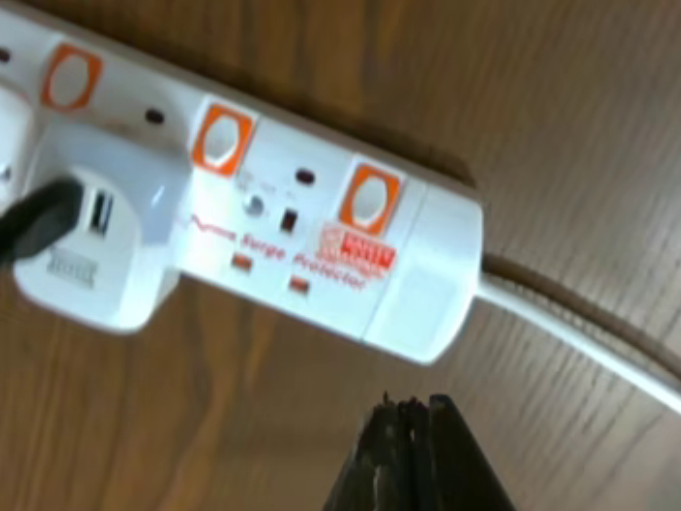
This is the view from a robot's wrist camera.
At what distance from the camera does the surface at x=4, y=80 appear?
About 214 millimetres.
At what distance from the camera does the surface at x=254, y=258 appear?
About 229 millimetres.
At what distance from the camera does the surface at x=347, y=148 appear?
About 215 millimetres.
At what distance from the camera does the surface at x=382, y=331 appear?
About 234 millimetres.
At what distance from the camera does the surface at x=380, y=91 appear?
About 222 millimetres.
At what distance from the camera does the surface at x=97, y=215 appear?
About 194 millimetres.
